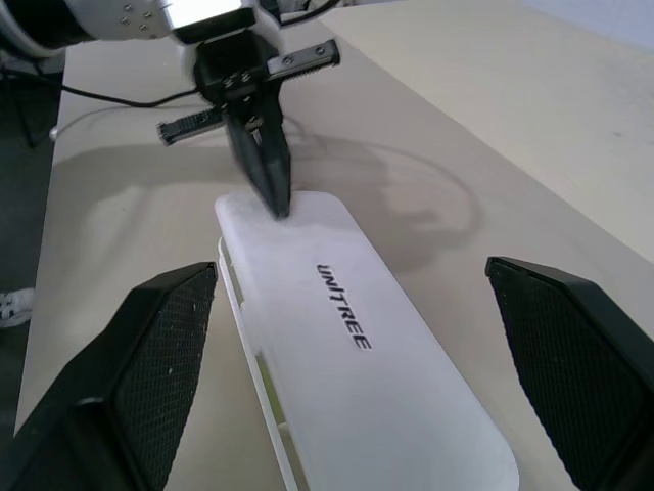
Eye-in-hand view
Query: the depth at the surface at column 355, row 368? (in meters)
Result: ~0.164 meters.
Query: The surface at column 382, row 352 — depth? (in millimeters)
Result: ~172 millimeters.
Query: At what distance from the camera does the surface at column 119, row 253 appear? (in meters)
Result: ~0.275 meters.
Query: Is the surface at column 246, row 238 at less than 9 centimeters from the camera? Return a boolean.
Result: False
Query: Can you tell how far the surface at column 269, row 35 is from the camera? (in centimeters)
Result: ~22.3 centimeters.
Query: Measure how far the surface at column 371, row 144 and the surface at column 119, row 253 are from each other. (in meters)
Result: ~0.230 meters.
